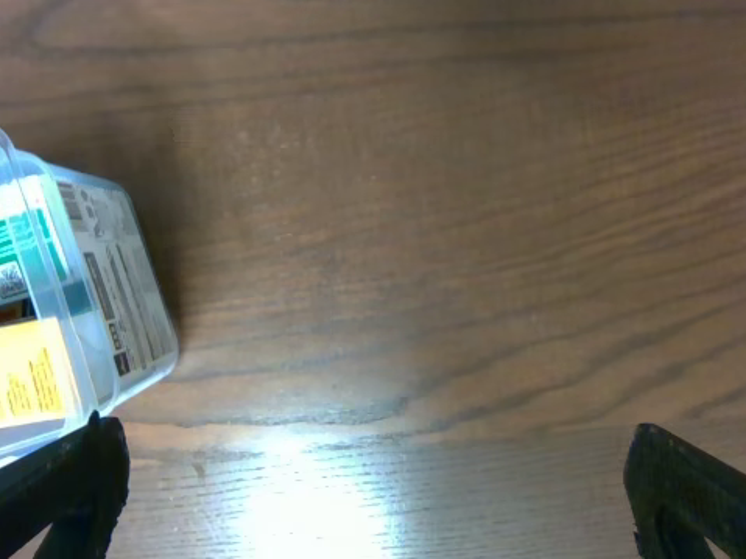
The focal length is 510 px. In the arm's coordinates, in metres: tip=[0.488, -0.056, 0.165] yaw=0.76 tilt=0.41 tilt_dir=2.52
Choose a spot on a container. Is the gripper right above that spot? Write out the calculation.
Container: at (11, 232)
Going straight down, the gripper lands at: (404, 335)
Gap right in the image: about -0.143 m
Gap up in the image: about 0.049 m
Image right, in the arm's axes = (cos(yaw), sin(yaw)) = (cos(0.76), sin(0.76)) = (0.725, 0.689)
Image up, in the arm's axes = (-sin(yaw), cos(yaw)) = (-0.689, 0.725)
Move = gap right * image right + gap up * image up = -0.143 * (0.725, 0.689) + 0.049 * (-0.689, 0.725) = (-0.137, -0.063) m
Goal = tip + move = (0.488, -0.056) + (-0.137, -0.063) = (0.351, -0.119) m
Length of the move = sqrt((-0.137)^2 + (-0.063)^2) = 0.151 m
Lined up (within 0.02 m)? 0.151 >= 0.02, so no
